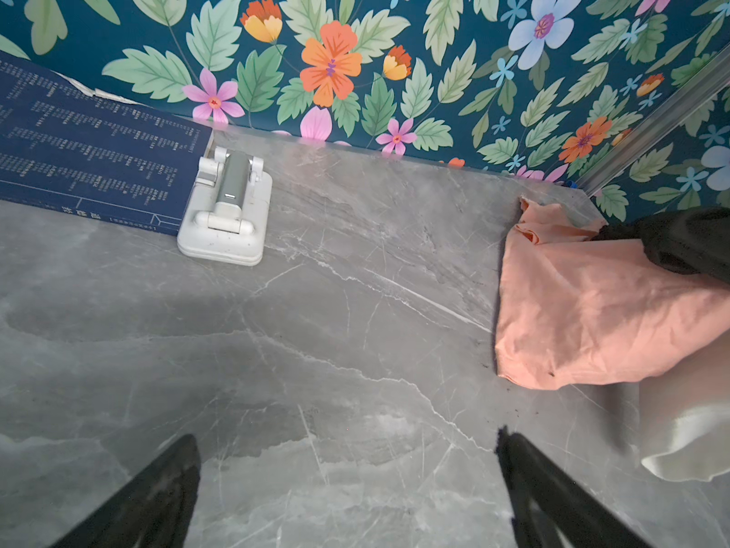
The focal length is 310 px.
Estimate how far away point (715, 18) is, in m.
0.428
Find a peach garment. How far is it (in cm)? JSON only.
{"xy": [601, 318], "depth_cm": 29.8}
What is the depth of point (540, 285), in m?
0.351
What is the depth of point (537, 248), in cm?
37.9
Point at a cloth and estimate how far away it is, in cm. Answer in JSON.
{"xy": [692, 423], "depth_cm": 25.3}
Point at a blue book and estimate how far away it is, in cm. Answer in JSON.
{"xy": [32, 143], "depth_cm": 24.1}
